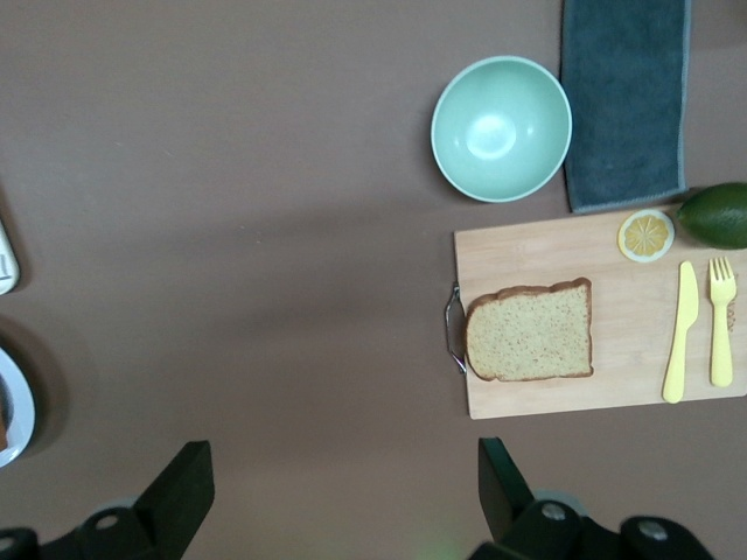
Sorting detections by x ascending, would the blue bowl seen at [502, 127] come before or after an object sitting exactly at the image centre?
Answer:
after
Drag the cutting board seen at [540, 253] horizontally toward the nearest side edge of the frame. Which of its sides is at the back, right or left?
Answer:
left
